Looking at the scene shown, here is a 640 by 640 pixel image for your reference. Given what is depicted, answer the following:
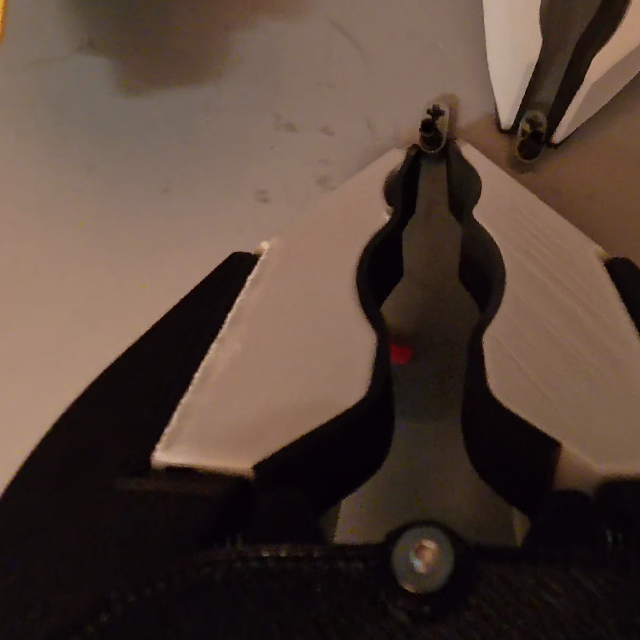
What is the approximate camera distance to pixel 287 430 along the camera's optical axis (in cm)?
7.4

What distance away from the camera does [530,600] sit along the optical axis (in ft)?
0.17

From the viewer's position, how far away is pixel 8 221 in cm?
15.8

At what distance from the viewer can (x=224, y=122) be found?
0.15 metres

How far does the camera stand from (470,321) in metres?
0.14

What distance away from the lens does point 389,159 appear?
11.9 cm

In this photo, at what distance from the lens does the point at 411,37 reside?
0.483ft

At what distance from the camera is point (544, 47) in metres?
0.14

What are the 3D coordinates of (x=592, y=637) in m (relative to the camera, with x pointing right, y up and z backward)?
(0.024, -0.027, -0.049)

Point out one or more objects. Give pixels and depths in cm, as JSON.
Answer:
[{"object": "grey table", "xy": [132, 263], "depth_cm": 15.4}]
